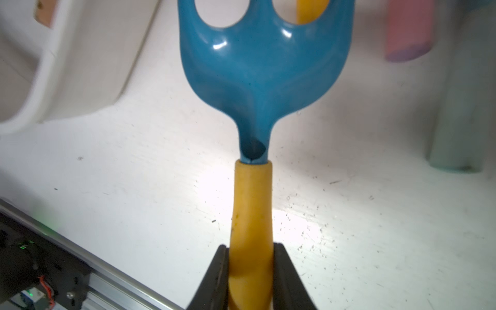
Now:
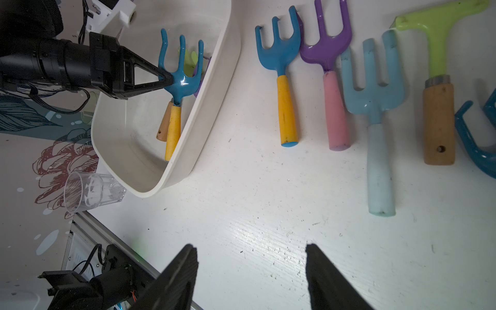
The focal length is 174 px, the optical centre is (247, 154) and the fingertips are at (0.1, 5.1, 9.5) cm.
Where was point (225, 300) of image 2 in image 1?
[189, 281]
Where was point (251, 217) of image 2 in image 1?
[231, 173]
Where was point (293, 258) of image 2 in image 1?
[294, 229]
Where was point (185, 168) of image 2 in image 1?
[101, 85]
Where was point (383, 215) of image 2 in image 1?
[464, 171]
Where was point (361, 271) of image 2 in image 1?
[391, 244]
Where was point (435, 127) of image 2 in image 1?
out of view
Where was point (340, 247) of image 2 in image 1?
[367, 213]
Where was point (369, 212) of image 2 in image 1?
[430, 166]
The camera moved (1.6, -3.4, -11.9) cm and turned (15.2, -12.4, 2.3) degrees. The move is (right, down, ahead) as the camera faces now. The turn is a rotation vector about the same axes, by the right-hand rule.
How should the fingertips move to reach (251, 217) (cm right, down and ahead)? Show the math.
Match in image 1: (231, 173)
Lens distortion: small
Without the rotation = (231, 173) rotated by (-15.2, 12.4, -2.3) degrees = (271, 223)
Shift in x = 271 - 251 = 20 px
Pixels from centre = 271 - 247 = 24 px
Depth = (focal length * move right - pixels from centre * move ahead) / shift = (174 * 1.6 - 24 * (-11.9)) / 20 = (278.4 - (-285.6)) / 20 = 564 / 20 = 28.2 cm
Right of the camera ≈ 0.7 cm
Down from the camera ≈ 9.7 cm
From the fingertips = (right, down, depth) - fingertips = (0.7, 9.7, 28.2) - (0.1, 5.1, 9.5) = (0.6, 4.6, 18.7) cm
Between the fingers? no
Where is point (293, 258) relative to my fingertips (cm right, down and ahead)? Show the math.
Match in image 1: (294, 229)
Lens distortion: small
Without the rotation = (294, 229) rotated by (-15.2, 12.4, -2.3) degrees = (356, 301)
Shift in x = 356 - 293 = 63 px
Pixels from centre = 356 - 247 = 109 px
Depth = (focal length * move right - pixels from centre * move ahead) / shift = (174 * 1.6 - 109 * (-11.9)) / 63 = (278.4 - (-1297.1)) / 63 = 1575.5 / 63 = 25.0 cm
Right of the camera ≈ 6.7 cm
Down from the camera ≈ 14.0 cm
From the fingertips = (right, down, depth) - fingertips = (6.7, 14.0, 25.0) - (0.1, 5.1, 9.5) = (6.6, 8.9, 15.5) cm
Between the fingers? no
